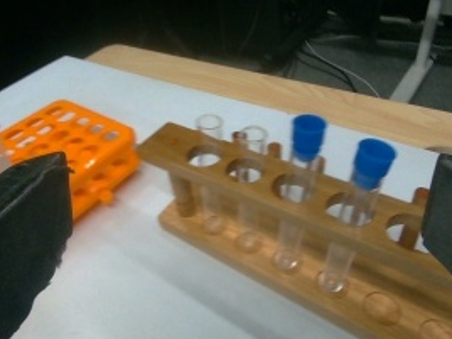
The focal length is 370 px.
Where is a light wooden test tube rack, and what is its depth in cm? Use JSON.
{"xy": [407, 307], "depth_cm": 20.8}
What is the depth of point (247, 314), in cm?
23.3
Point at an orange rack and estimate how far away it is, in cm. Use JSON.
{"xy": [66, 129], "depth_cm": 34.2}
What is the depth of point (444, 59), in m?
1.615
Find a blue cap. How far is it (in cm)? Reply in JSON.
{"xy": [309, 125], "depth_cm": 17.3}
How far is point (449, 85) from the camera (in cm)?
146.8
